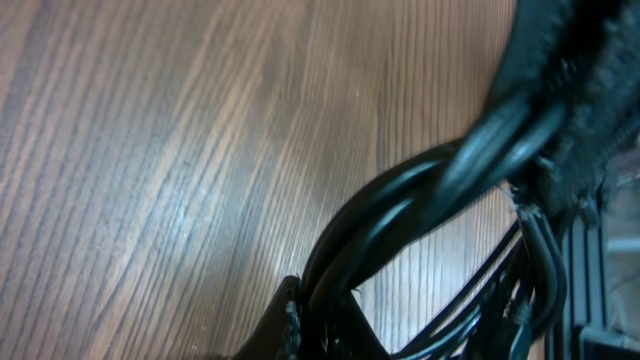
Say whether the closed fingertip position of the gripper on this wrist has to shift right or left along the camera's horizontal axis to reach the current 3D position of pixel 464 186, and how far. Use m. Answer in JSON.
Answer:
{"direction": "right", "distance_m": 0.034}

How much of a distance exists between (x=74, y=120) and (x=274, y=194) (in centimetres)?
15.1

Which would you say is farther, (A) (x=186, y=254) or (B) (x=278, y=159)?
(B) (x=278, y=159)

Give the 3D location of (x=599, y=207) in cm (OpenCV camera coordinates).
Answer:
(28.6, 2.8, 33.0)

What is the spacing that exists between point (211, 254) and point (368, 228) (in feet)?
0.599

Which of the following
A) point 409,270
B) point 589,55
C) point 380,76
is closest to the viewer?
point 589,55

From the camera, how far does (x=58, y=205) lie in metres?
0.213

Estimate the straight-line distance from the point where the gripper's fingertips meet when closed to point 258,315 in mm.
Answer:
159

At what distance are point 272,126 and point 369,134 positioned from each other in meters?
0.088

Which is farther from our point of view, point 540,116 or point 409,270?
point 409,270

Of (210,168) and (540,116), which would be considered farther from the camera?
(210,168)

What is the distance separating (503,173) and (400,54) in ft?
0.950

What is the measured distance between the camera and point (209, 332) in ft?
0.729

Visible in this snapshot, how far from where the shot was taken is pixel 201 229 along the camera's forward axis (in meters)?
0.236

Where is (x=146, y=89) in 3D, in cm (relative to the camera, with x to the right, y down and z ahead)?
(-13.3, -7.0, 24.7)

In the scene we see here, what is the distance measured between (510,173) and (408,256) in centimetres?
22.1

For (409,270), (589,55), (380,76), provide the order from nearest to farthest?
(589,55) < (409,270) < (380,76)

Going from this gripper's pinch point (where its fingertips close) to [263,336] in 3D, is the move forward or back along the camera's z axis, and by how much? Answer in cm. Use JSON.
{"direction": "back", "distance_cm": 3.4}

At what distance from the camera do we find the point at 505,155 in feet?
0.233

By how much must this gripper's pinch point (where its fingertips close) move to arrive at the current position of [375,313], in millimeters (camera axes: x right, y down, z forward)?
(45, 73, 165)

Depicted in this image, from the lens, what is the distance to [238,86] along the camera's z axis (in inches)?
10.61

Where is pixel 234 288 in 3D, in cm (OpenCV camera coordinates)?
(-6.2, 7.8, 23.3)

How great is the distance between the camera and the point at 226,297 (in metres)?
0.231

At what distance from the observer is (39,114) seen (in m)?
0.222

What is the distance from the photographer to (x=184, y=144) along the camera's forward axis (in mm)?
246

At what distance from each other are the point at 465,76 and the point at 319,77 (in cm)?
16.8

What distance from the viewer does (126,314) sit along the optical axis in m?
0.210
